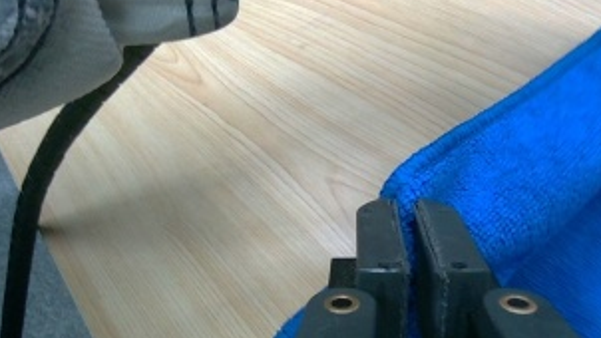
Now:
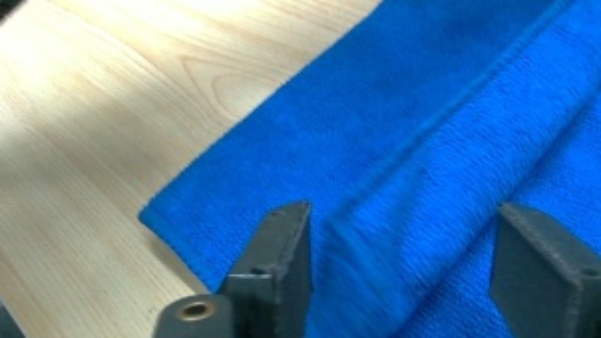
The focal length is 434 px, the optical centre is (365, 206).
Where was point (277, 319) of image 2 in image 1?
on the gripper
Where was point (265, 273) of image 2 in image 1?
on the gripper
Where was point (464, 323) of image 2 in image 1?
out of view
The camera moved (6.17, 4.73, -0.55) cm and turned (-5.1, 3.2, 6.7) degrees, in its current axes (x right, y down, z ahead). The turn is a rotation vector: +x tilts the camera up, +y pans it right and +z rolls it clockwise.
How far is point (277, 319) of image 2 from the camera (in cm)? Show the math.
Same point in image 1: it moves with the camera, so can't triangulate
Estimated depth ~ 7.0 cm
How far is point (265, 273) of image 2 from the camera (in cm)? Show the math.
Same point in image 1: it moves with the camera, so can't triangulate
Estimated depth ~ 7.0 cm
